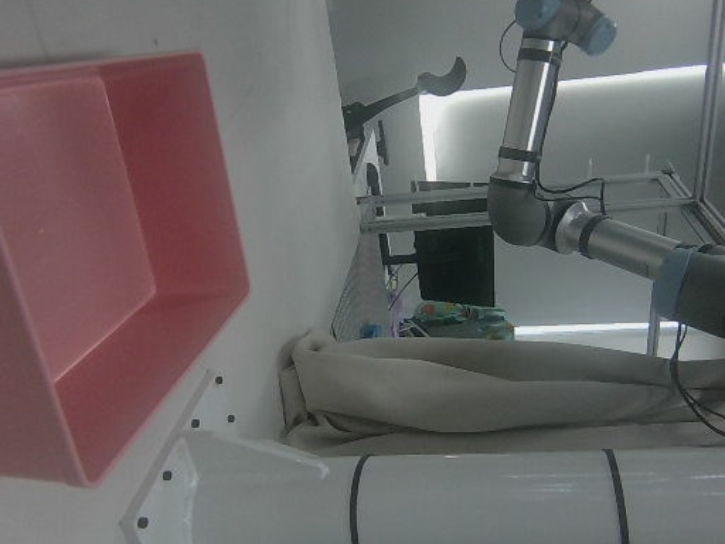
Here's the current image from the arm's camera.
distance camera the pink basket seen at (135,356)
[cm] 55.4 cm, roughly.
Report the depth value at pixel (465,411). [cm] 102.3 cm.
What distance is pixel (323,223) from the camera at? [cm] Approximately 146.6 cm.
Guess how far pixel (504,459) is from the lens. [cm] I'd say 67.5 cm.
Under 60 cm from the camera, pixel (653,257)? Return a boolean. False
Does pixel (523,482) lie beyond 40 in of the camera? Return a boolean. False
